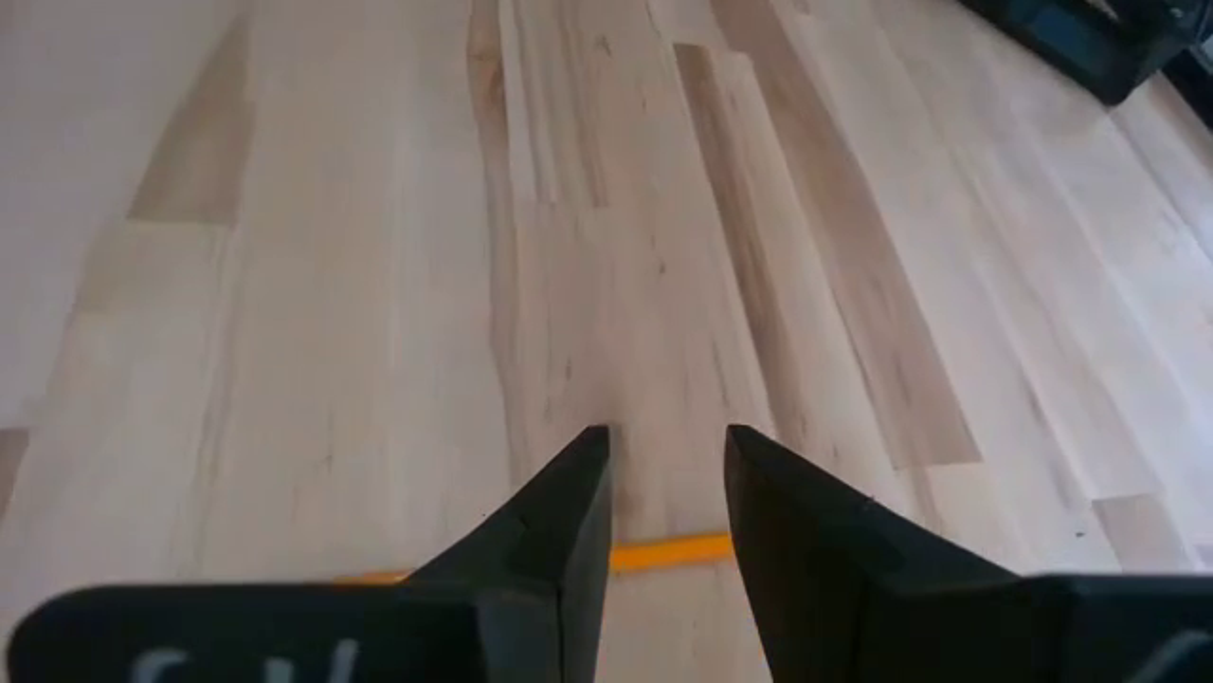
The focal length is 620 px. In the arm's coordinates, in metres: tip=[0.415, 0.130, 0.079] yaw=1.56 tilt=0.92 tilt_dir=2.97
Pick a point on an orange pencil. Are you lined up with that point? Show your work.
Orange pencil: at (662, 553)
Where the gripper would land if lowered vertically: (597, 553)
Gap right in the image ≈ 0.020 m
Gap up in the image ≈ 0.001 m
Image right, in the arm's axes = (cos(yaw), sin(yaw)) = (cos(1.56), sin(1.56)) = (0.011, 1.000)
Image up, in the arm's axes = (-sin(yaw), cos(yaw)) = (-1.000, 0.011)
Move = gap right · image right + gap up · image up = 0.020 · (0.011, 1.000) + 0.001 · (-1.000, 0.011) = (-0.001, 0.020) m
New position = tip + move = (0.415, 0.130) + (-0.001, 0.020) = (0.414, 0.150) m
Distance to move = √((-0.001)² + 0.020²) = 0.02002 m
Lined up (within 0.02 m)? 0.02002 ≥ 0.02, so no
